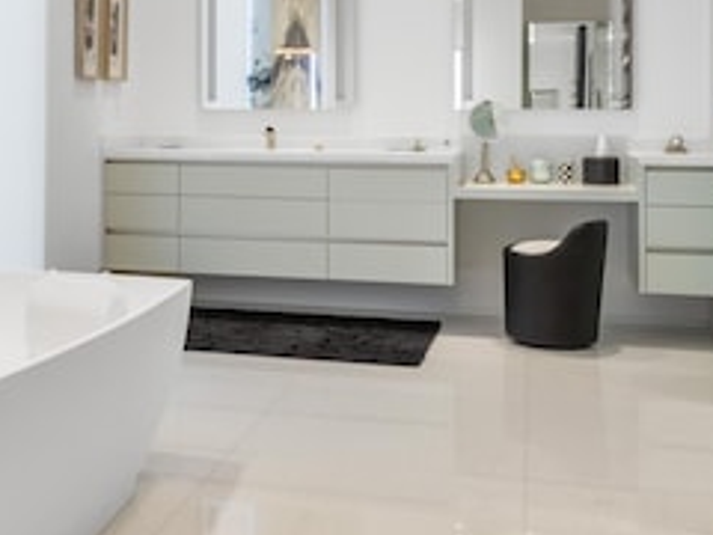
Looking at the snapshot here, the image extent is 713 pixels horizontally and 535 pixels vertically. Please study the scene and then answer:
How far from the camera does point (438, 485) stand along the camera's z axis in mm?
3376

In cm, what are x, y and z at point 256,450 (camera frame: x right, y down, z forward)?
(-35, 60, 360)

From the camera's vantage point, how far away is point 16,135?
4679 mm

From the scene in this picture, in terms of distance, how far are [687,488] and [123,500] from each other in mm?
1701

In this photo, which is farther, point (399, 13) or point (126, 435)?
point (399, 13)

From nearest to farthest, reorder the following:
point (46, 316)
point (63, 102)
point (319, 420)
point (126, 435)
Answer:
point (126, 435) < point (46, 316) < point (319, 420) < point (63, 102)

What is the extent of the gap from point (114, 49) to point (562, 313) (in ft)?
8.99

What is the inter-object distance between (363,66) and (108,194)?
1.62m

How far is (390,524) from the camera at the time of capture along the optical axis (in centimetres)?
304

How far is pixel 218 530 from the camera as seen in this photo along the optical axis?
2.91 m

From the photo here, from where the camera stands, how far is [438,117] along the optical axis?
594 centimetres

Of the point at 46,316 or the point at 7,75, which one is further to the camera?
the point at 7,75

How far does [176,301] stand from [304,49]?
3291 mm

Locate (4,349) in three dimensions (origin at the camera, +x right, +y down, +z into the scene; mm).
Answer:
(-1121, 264, 3279)

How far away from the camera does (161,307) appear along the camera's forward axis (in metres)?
2.86

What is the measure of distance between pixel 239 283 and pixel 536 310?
1.76 meters

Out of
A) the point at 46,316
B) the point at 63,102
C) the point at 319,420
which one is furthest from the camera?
the point at 63,102

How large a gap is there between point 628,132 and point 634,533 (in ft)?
10.4

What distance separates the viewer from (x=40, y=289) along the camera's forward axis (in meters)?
3.43

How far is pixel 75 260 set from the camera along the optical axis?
214 inches

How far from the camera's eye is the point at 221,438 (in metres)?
3.71

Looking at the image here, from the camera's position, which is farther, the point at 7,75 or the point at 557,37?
the point at 557,37

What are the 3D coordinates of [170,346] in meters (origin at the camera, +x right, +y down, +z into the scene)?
(-0.53, 0.22, 3.00)
